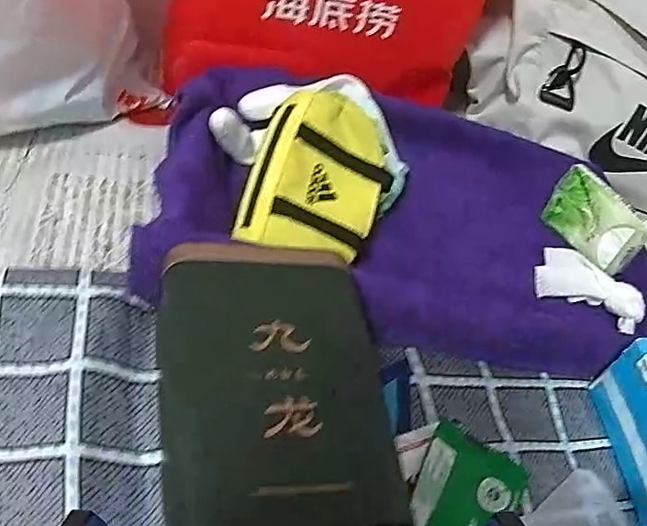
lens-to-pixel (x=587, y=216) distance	39 cm
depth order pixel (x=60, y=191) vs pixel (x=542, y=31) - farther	Pixel (x=542, y=31)
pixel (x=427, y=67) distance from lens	42 cm
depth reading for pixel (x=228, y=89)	38 cm
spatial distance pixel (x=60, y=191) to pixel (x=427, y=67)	28 cm
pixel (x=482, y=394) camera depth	29 cm
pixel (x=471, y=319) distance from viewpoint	28 cm
